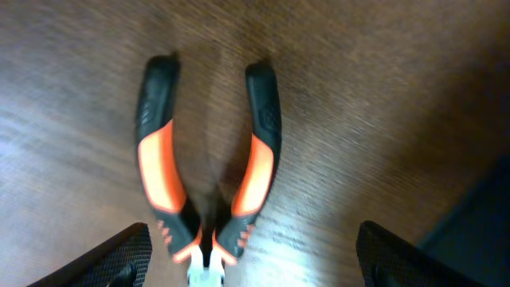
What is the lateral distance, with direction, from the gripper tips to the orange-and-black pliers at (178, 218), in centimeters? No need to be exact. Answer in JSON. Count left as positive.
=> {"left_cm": 3}
